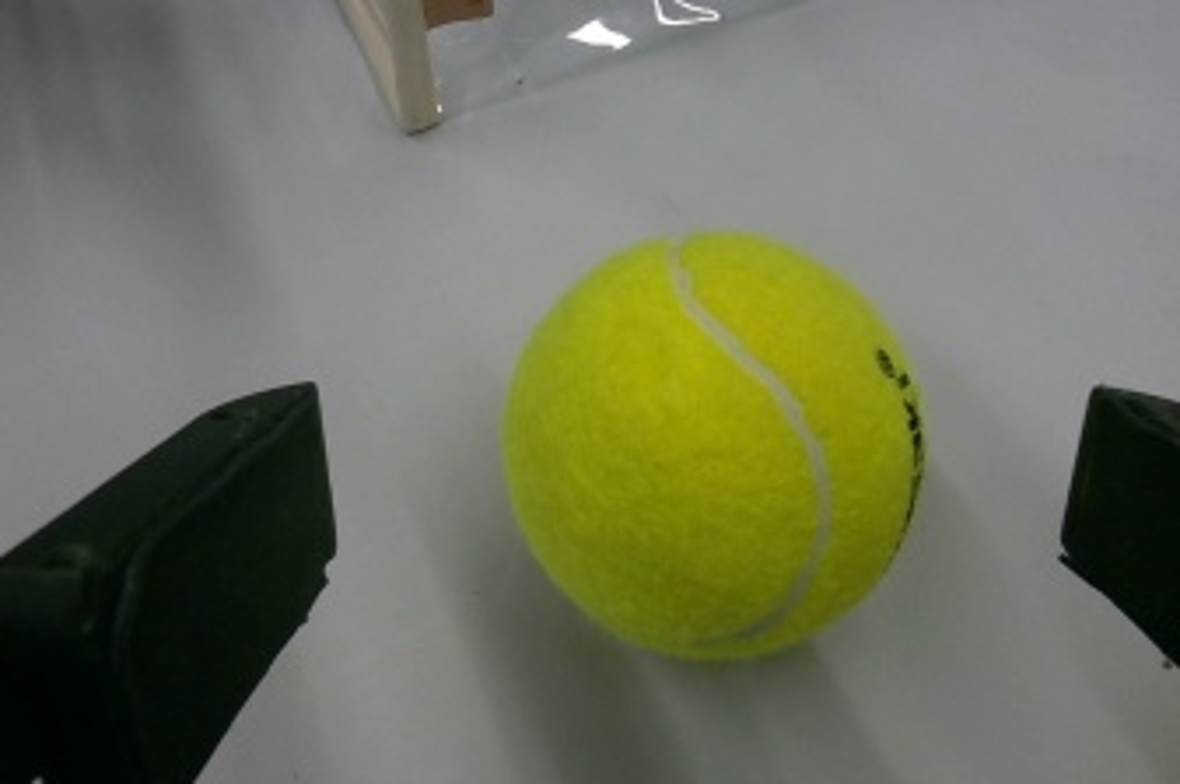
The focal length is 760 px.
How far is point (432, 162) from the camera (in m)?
0.202
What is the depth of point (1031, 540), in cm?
14.8
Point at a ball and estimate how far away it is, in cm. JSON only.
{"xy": [716, 446], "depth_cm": 9.2}
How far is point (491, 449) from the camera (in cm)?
16.1
